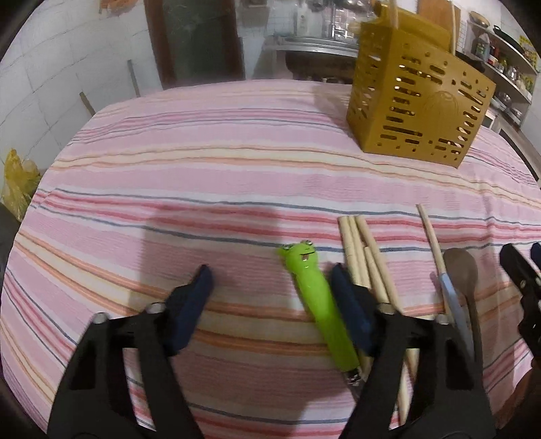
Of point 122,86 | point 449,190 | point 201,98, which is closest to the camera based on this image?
point 449,190

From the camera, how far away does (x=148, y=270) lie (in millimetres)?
117

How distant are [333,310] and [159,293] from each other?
102 millimetres

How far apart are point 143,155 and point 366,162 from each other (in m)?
0.225

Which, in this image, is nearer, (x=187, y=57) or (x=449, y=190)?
(x=449, y=190)

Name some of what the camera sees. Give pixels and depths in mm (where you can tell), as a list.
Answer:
- brown spoon [462, 270]
- blue-handled utensil [451, 297]
- single chopstick [429, 233]: 126 mm
- green frog-handled utensil [316, 301]: 103 mm
- table [210, 176]: 164 mm

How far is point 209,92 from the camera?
0.272 metres

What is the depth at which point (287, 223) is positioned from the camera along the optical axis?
138 millimetres

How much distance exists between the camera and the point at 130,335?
5.7cm

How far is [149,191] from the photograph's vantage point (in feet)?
0.514

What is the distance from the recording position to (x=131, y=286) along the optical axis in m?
0.110

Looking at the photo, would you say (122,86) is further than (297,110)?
Yes

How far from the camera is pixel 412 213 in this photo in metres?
0.139

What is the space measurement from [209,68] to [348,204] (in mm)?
1536

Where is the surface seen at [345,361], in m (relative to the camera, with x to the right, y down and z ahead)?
(0.038, 0.074, 0.081)

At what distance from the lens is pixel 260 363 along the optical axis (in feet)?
0.289

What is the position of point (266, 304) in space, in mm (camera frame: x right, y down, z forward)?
(-2, 49, 108)

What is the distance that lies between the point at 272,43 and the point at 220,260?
3.058 feet
